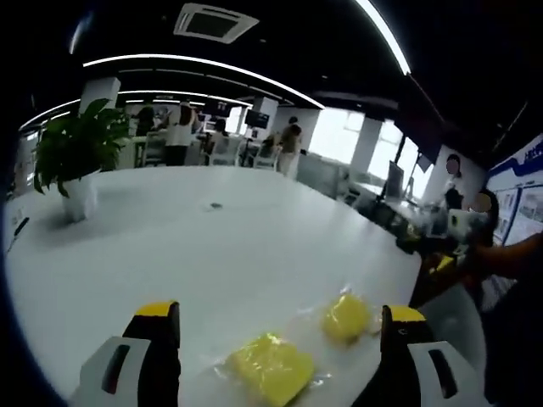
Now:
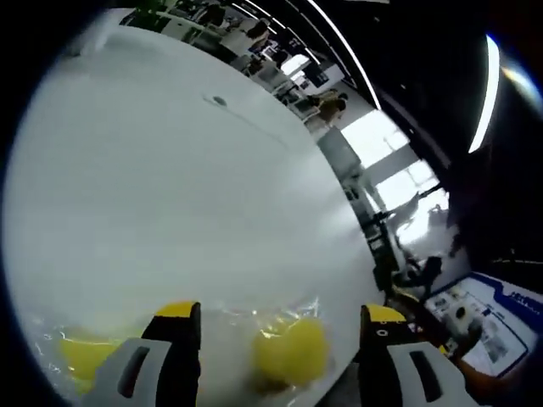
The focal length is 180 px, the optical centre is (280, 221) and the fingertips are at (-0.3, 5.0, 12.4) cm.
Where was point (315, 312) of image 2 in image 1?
[352, 291]
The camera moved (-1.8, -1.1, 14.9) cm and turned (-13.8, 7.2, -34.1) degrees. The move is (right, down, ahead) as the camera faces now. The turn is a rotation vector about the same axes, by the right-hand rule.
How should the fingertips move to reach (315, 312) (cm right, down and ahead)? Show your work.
In image 1: (352, 291)
Lens distortion: too large to triangulate
Estimated depth ≈ 24.3 cm
Right of the camera ≈ 5.2 cm
Down from the camera ≈ 13.6 cm
Offset = (right, down, depth) − fingertips = (5.2, 13.6, 24.3) − (-0.3, 5.0, 12.4) = (5.5, 8.6, 11.9) cm
Between the fingers? no
